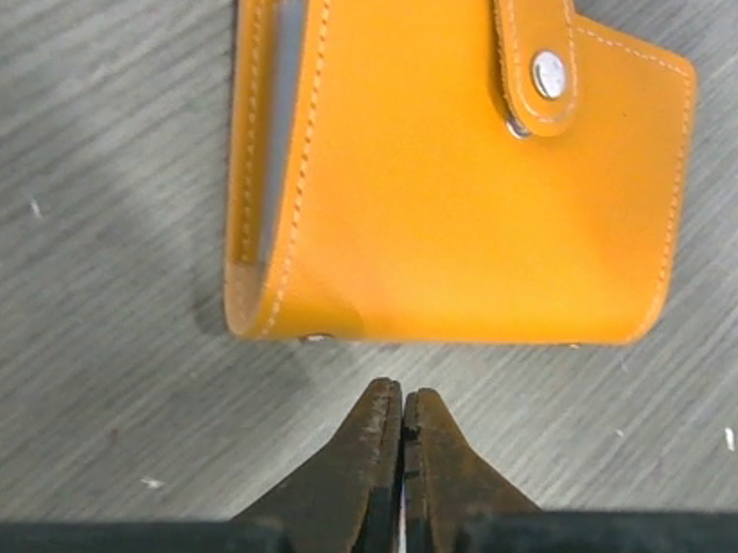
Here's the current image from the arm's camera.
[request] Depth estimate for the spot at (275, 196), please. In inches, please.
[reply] 6.0 in
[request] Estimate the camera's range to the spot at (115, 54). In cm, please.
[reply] 14.3 cm
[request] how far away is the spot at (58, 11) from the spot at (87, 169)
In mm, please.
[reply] 27 mm
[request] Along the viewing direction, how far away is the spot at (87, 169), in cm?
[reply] 14.2 cm
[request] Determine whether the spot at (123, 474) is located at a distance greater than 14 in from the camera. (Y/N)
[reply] N
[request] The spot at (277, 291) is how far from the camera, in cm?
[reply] 14.1 cm
